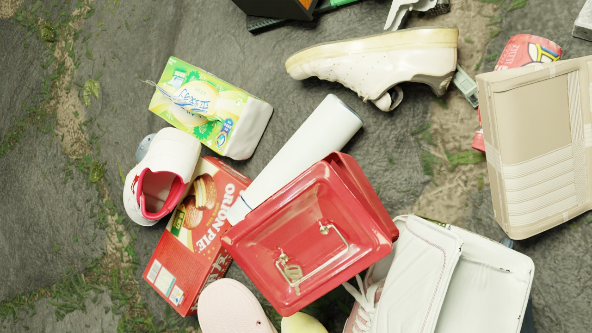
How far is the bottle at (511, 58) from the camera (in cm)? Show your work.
Opposite edges: (556, 43), (472, 148)
Physical size across the line of sight: about 15.8 cm
Apparent size = sqrt((556 - 472)^2 + (148 - 43)^2) = 134 px
Focal length: about 420 px
Distance from the camera = focal length * physical size / apparent size = 420 * 15.8 / 134 = 49.5 cm
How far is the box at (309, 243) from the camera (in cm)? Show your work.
Opposite edges: (247, 275), (375, 190)
Physical size across the line of sight: about 18.0 cm
Apparent size = sqrt((375 - 247)^2 + (275 - 190)^2) = 154 px
Distance from the camera = focal length * physical size / apparent size = 420 * 18.0 / 154 = 49.1 cm
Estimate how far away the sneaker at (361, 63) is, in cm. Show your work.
Opposite edges: (285, 69), (458, 39)
Physical size across the line of sight: about 24.2 cm
Apparent size = sqrt((458 - 285)^2 + (69 - 39)^2) = 176 px
Distance from the camera = focal length * physical size / apparent size = 420 * 24.2 / 176 = 57.8 cm
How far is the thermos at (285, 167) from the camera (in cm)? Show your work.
Opposite edges: (342, 100), (232, 225)
Physical size across the line of sight: about 23.6 cm
Apparent size = sqrt((342 - 232)^2 + (225 - 100)^2) = 167 px
Distance from the camera = focal length * physical size / apparent size = 420 * 23.6 / 167 = 59.4 cm
